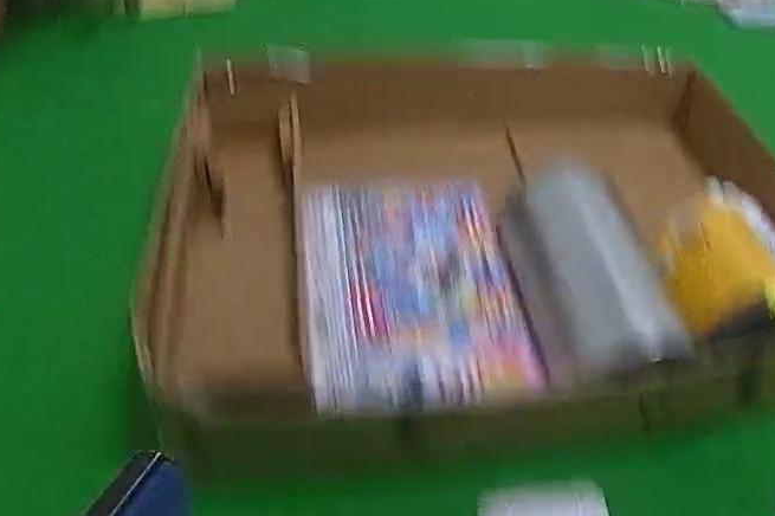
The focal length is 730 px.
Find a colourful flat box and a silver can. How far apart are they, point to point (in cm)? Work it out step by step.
Colourful flat box: pixel (413, 292), depth ≈ 42.2 cm
Silver can: pixel (596, 275), depth ≈ 39.7 cm
Offset across the image ≈ 10.3 cm
Depth offset = 42.2 - 39.7 = 2.5 cm
Straight-line distance = sqrt(offset across the image^2 + depth offset^2) = sqrt(10.3^2 + 2.5^2) = 10.6 cm
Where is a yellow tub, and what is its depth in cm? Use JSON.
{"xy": [721, 257], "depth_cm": 41.1}
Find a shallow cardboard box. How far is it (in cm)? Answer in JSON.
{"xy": [514, 434], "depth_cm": 36.1}
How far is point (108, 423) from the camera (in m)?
0.39
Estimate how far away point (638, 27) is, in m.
0.90
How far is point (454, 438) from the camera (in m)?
0.35
